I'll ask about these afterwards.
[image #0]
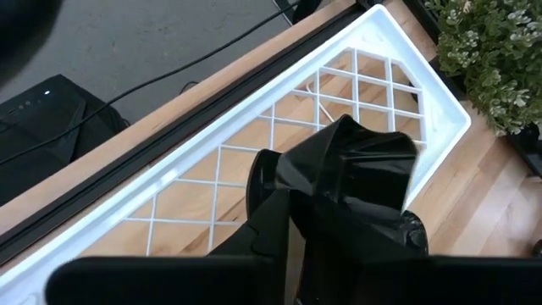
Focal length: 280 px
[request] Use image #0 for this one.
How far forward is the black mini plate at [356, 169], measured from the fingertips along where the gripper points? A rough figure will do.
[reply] 1 centimeter
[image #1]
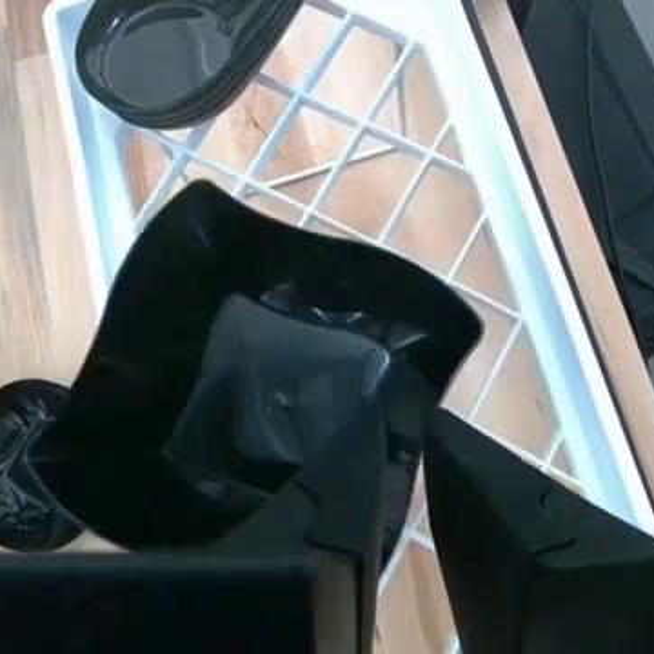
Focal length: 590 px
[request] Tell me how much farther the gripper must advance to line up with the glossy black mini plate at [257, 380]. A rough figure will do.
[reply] 4 centimeters
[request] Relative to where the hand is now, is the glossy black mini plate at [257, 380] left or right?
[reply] left
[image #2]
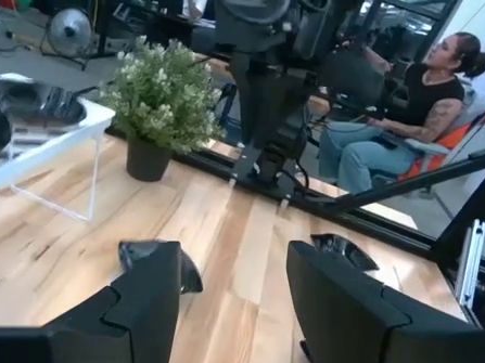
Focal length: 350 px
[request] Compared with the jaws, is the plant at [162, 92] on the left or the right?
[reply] left
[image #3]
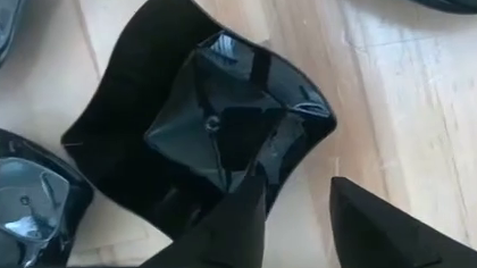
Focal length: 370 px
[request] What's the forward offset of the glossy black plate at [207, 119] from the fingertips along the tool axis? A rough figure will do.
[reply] 4 centimeters
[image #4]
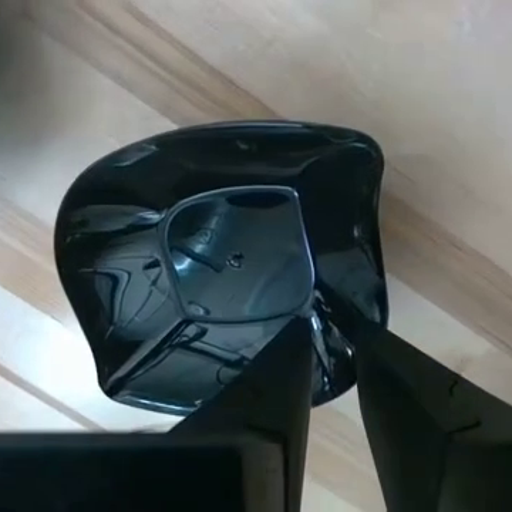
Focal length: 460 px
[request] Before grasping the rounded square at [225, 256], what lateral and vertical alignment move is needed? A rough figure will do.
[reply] left: 3 centimeters and up: 2 centimeters
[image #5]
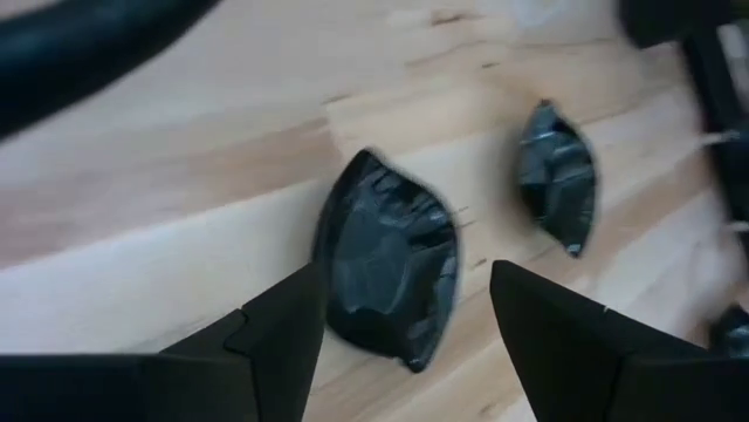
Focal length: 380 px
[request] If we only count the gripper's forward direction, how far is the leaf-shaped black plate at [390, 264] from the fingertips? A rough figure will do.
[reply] 7 centimeters
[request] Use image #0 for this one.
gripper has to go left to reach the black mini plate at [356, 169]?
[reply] no
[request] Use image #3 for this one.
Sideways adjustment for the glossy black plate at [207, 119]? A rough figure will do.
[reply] left: 3 centimeters
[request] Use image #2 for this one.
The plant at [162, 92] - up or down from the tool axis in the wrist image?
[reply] up
